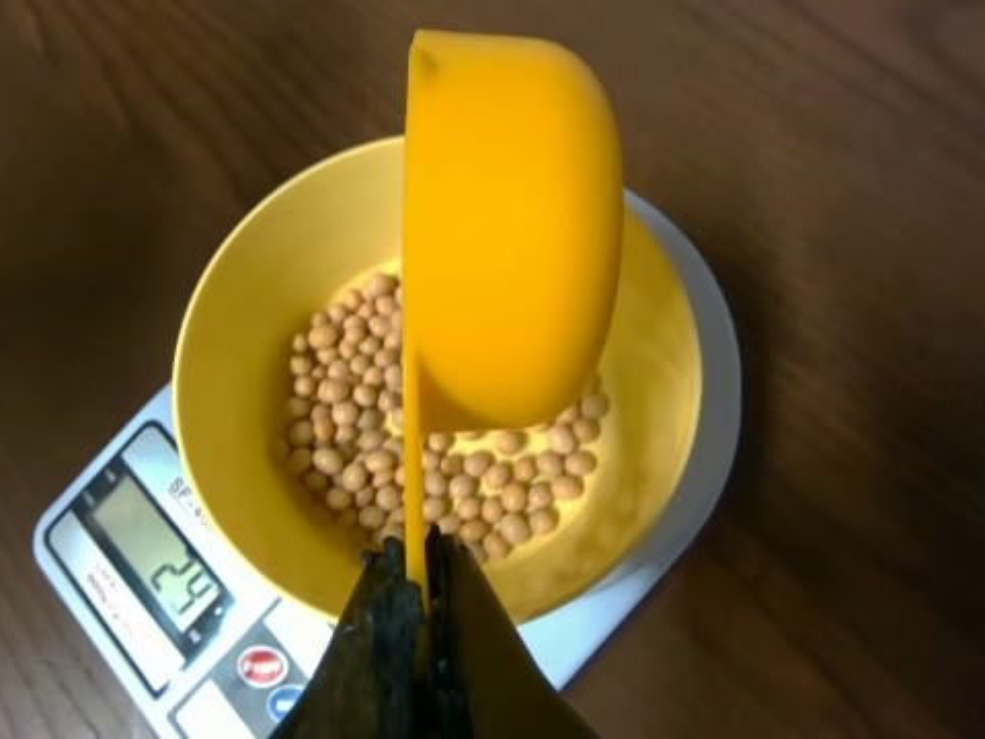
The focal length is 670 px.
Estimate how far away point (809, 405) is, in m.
0.22
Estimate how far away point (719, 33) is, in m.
0.27
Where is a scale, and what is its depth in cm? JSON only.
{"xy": [210, 645], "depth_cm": 19.8}
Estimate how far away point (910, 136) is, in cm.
24.3
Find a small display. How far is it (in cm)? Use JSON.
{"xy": [173, 575], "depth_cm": 20.6}
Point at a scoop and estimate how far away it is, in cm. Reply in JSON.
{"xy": [470, 280], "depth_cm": 9.6}
